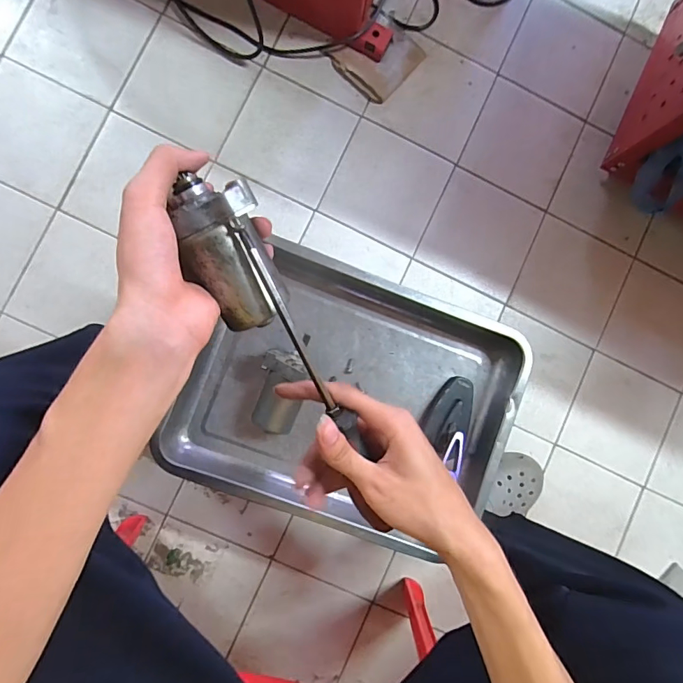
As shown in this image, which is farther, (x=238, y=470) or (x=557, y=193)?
(x=557, y=193)

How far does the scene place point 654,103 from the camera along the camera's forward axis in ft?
2.442

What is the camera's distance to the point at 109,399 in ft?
0.782

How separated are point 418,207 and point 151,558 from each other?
2.624 ft

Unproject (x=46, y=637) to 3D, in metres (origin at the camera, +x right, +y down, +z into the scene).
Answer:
(-0.168, 0.168, 0.254)

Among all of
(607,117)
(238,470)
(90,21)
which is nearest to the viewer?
(238,470)

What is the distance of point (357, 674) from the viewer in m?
0.814

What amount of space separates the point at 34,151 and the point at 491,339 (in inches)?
33.05

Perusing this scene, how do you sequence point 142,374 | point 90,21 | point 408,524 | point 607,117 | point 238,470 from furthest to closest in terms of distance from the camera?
point 607,117, point 90,21, point 238,470, point 408,524, point 142,374

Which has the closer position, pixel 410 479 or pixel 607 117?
pixel 410 479

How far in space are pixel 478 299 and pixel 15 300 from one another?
2.742ft

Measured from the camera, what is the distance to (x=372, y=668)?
81.6 centimetres

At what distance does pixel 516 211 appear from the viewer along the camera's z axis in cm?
87.4

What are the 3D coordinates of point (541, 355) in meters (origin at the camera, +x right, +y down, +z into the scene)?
(0.389, 0.028, 0.870)

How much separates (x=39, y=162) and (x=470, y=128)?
2.614ft

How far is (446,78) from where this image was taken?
34.20 inches

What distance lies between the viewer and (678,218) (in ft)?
2.810

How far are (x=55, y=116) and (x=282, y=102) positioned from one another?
405 mm

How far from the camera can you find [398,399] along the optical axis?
573 millimetres

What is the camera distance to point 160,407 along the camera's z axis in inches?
10.27

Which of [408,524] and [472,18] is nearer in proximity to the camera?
[408,524]

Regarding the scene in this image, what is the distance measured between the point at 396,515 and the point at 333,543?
23.82 inches

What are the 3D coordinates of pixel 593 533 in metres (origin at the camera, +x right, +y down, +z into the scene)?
(0.485, 0.369, 0.861)
